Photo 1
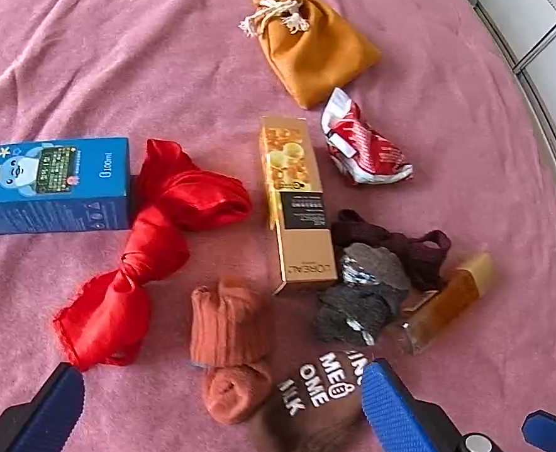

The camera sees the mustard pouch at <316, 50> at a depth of 335 mm.
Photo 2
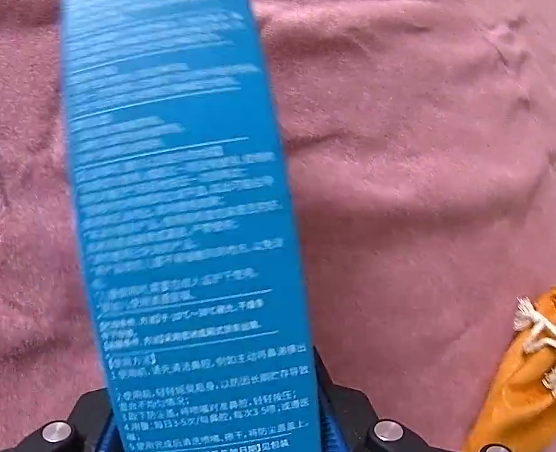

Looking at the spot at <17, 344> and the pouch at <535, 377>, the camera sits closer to the spot at <17, 344>.
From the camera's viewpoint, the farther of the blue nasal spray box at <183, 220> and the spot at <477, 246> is the spot at <477, 246>.
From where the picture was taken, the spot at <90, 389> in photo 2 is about 110 mm away.
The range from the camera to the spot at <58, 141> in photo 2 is 113 mm.
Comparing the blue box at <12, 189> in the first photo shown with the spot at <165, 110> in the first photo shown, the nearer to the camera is the blue box at <12, 189> in the first photo shown.
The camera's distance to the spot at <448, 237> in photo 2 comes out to 191 mm.
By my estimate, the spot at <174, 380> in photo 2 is 73 mm from the camera.
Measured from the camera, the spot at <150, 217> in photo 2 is 73 mm away.
